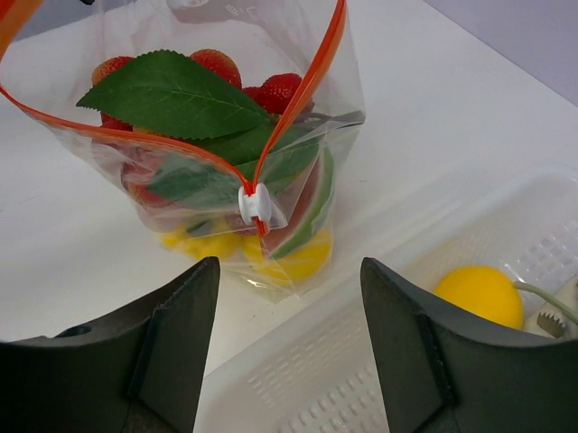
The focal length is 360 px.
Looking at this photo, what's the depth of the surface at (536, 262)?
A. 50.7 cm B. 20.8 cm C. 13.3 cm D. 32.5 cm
D.
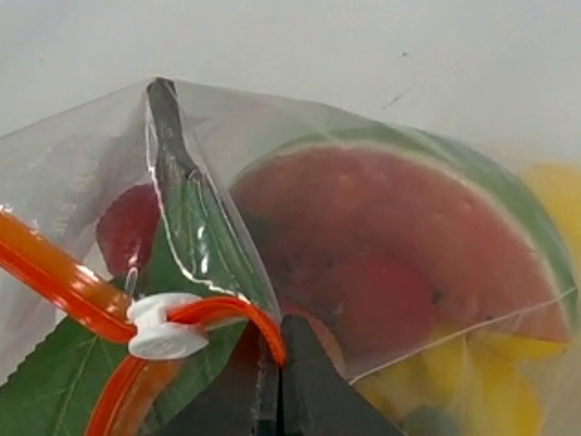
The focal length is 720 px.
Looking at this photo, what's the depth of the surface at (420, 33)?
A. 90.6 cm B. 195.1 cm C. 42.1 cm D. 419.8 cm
C.
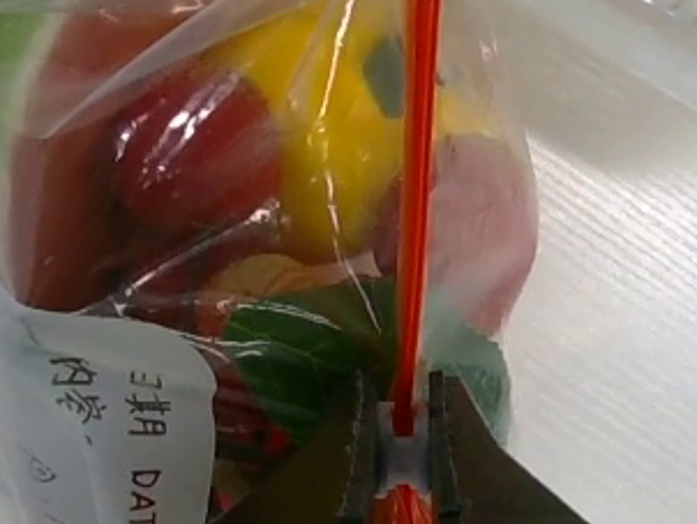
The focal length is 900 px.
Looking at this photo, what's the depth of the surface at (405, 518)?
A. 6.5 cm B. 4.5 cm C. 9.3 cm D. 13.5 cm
D.
